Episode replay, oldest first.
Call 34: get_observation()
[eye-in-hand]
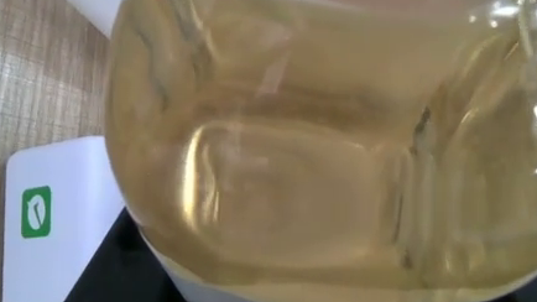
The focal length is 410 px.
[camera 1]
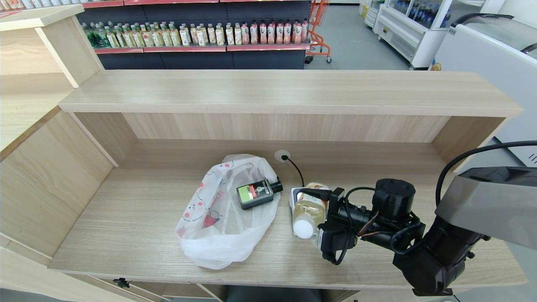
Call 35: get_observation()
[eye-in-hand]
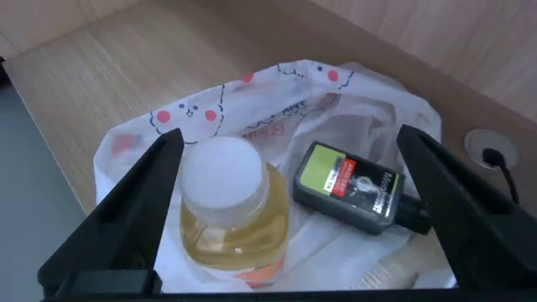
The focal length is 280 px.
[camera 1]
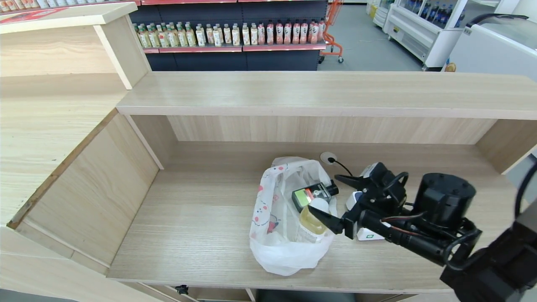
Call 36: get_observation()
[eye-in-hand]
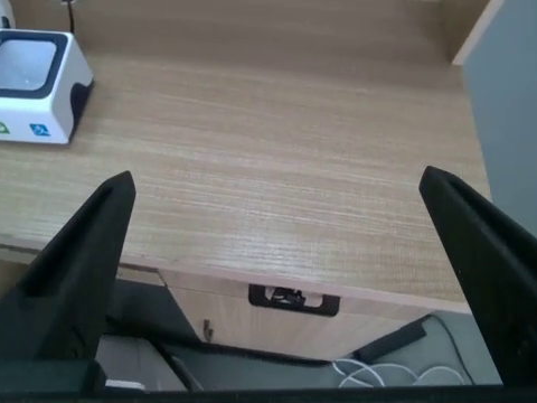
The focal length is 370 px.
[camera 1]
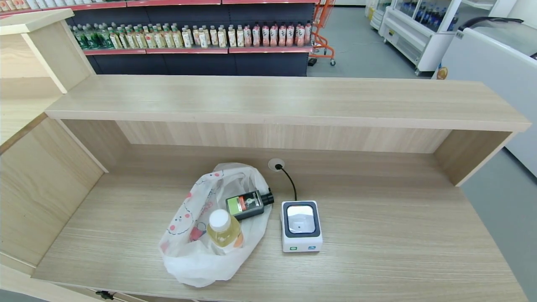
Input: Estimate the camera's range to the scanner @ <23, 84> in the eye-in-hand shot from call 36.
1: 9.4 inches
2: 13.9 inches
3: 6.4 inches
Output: 2
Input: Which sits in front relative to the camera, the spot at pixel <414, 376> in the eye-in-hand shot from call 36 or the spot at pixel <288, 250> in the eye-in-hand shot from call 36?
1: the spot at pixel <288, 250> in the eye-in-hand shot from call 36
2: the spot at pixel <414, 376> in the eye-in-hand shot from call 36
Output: 1
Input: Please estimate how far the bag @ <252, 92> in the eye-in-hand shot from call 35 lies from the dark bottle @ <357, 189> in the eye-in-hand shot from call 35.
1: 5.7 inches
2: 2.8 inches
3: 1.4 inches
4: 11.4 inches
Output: 1
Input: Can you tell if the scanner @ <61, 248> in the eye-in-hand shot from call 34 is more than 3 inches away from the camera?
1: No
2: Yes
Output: 2
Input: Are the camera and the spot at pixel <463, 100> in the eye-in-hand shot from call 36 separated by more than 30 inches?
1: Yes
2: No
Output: 2
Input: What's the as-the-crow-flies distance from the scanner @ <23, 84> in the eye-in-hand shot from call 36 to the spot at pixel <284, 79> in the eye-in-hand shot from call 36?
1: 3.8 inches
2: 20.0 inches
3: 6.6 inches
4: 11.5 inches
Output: 4
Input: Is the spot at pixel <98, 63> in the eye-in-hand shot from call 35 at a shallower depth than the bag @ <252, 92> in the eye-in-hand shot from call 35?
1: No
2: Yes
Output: 1
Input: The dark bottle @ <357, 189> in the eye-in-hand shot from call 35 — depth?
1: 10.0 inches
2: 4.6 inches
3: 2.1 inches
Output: 1
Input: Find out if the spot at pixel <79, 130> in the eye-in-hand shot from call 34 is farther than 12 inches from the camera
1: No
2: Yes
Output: 1
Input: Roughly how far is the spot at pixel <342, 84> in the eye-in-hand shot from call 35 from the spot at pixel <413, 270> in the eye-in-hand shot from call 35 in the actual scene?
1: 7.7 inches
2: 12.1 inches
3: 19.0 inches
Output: 1
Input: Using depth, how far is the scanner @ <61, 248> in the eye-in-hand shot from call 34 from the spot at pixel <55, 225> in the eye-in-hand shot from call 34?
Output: 0.3 inches
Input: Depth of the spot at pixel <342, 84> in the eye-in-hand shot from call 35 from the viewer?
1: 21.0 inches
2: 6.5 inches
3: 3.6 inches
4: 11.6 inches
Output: 4
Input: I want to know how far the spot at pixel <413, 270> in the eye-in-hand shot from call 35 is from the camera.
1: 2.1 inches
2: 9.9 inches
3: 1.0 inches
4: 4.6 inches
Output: 2
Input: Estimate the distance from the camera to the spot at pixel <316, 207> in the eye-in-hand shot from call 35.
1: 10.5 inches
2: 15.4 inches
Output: 1
